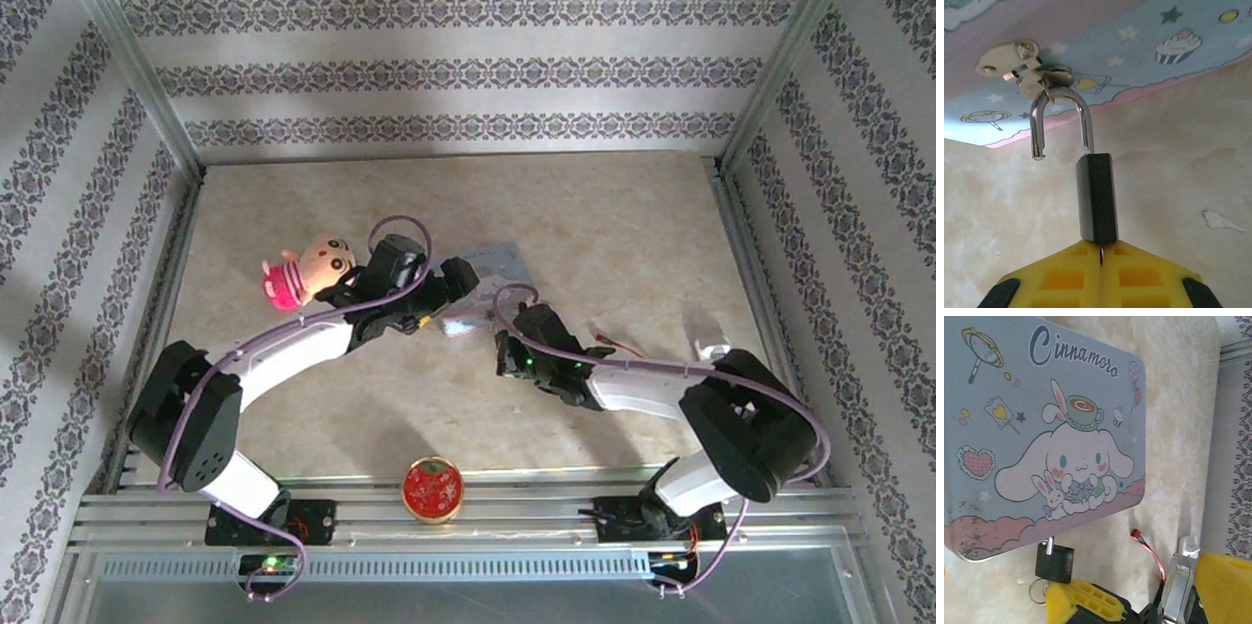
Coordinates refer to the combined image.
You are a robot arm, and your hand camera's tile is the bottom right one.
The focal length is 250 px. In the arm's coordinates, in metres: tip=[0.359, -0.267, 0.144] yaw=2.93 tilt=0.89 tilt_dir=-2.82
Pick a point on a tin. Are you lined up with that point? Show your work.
Tin: pixel (1025, 431)
Where the gripper would land if lowered vertically: (993, 534)
Error right in the picture ≈ 0.020 m
Error up in the picture ≈ 0.055 m
Picture right, in the arm's axes = (cos(yaw), sin(yaw)) = (cos(2.93), sin(2.93)) = (-0.978, 0.210)
Picture up, in the arm's axes = (-sin(yaw), cos(yaw)) = (-0.210, -0.978)
Move = error right × picture right + error up × picture up = 0.020 × (-0.978, 0.210) + 0.055 × (-0.210, -0.978) = (-0.031, -0.050) m
Goal = tip + move = (0.359, -0.267) + (-0.031, -0.050) = (0.328, -0.317) m
Length of the move = √((-0.031)² + (-0.050)²) = 0.059 m
Lined up (within 0.02 m)? 0.059 ≥ 0.02, so no
